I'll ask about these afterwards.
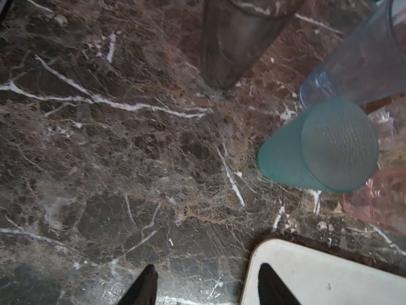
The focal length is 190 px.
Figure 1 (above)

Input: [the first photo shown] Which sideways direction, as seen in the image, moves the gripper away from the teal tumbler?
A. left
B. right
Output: A. left
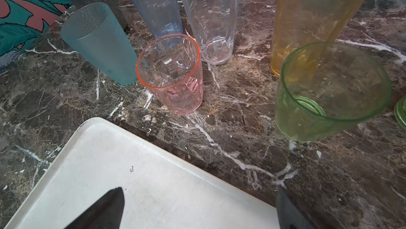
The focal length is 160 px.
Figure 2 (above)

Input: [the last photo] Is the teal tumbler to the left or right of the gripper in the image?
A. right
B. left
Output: B. left
